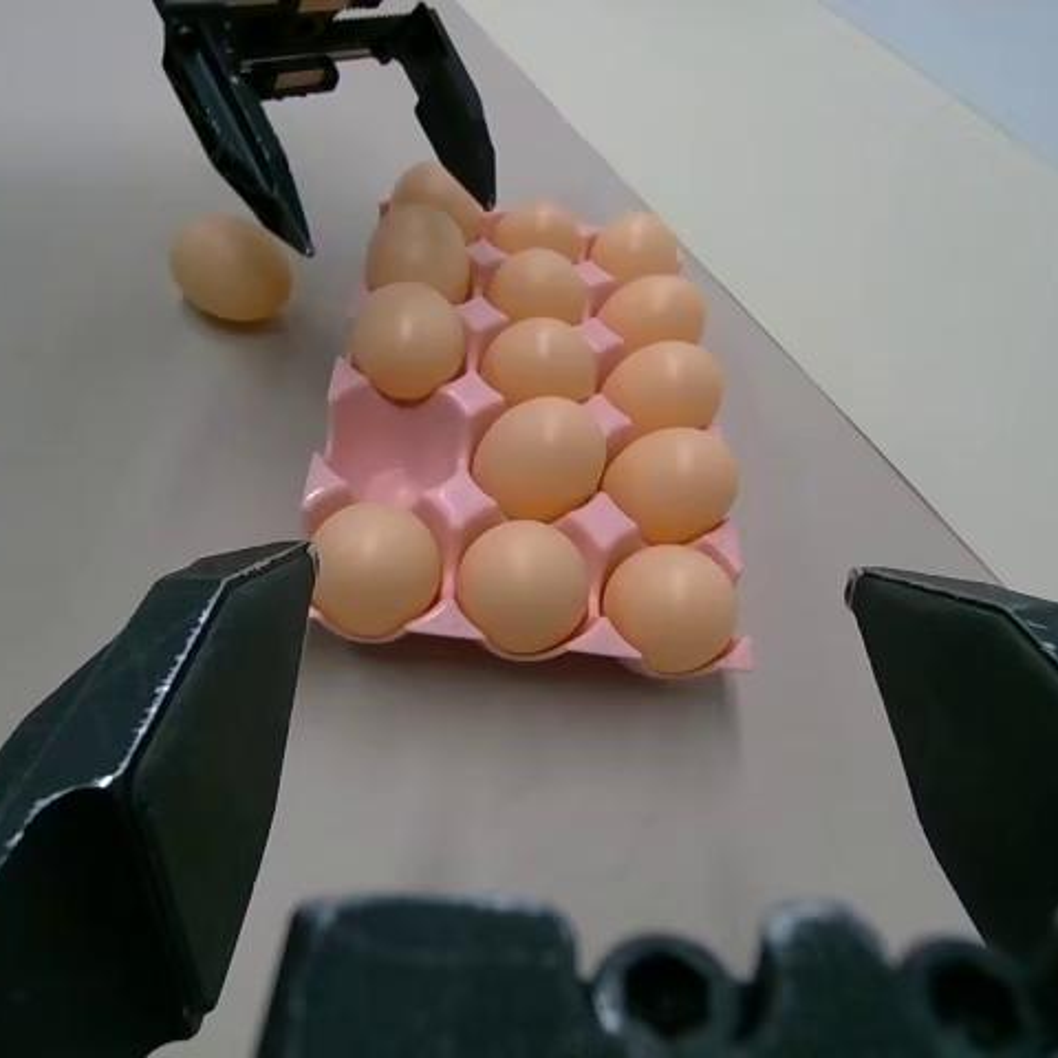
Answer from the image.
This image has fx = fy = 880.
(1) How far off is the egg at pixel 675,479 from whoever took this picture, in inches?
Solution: 10.8in
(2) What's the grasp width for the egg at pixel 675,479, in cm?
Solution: 4.0cm
